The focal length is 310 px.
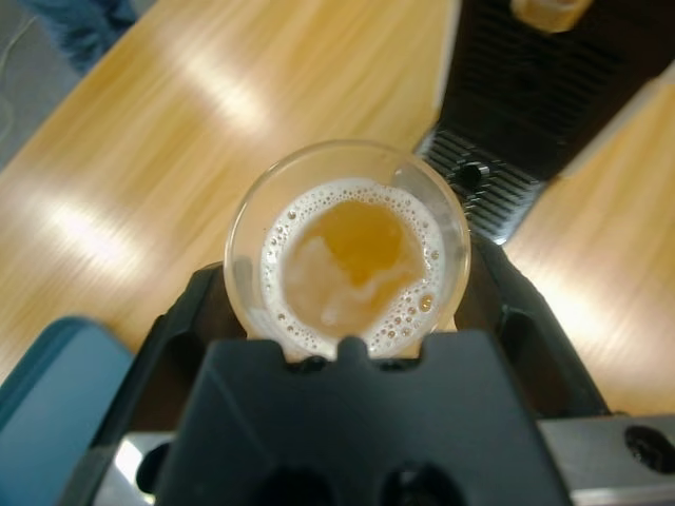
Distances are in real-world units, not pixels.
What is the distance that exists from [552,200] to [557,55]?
0.114m

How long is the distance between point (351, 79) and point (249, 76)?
92 millimetres

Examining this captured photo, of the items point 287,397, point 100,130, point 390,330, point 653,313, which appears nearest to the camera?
point 287,397

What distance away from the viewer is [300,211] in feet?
0.332

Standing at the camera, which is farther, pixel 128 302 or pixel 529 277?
pixel 128 302

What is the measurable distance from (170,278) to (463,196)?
22.6 cm

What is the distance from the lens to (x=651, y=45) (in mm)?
107

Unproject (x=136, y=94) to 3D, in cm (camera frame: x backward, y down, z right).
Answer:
(-28.9, -16.7, -19.4)

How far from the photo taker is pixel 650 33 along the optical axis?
0.341 feet

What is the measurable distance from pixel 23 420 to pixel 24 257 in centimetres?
13.5

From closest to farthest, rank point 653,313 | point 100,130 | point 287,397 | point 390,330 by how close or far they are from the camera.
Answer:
point 287,397
point 390,330
point 653,313
point 100,130

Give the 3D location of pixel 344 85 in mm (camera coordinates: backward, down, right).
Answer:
(-264, -158, 0)

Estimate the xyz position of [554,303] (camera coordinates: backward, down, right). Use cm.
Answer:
(-20.8, 2.0, 14.0)

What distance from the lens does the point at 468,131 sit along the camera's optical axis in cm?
20.8

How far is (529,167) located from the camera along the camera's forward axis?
7.93 inches

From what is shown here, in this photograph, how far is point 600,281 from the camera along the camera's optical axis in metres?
0.208

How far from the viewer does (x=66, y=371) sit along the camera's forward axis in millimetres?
238

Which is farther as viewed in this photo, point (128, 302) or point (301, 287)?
point (128, 302)

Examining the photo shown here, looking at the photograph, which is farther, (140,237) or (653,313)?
(140,237)

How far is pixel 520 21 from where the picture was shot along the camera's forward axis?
13.0cm

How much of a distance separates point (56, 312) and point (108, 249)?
2.56 inches

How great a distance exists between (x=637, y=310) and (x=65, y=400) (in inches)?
16.17

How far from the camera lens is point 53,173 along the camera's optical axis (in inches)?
11.06
